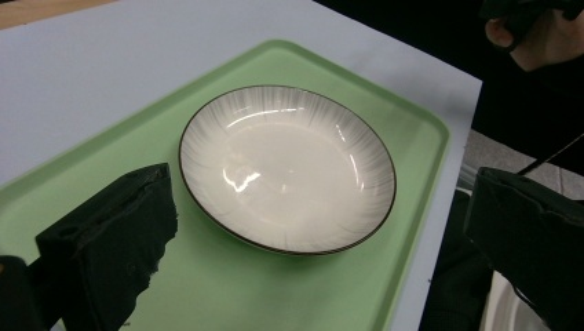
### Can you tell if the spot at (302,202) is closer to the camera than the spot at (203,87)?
yes

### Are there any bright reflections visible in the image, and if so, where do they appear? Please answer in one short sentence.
Yes, bright reflections of light appear on the glossy surface of the dish.

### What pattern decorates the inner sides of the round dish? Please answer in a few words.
Grey streaks radiating outward

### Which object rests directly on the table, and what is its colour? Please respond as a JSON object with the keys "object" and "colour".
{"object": "tray", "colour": "green"}

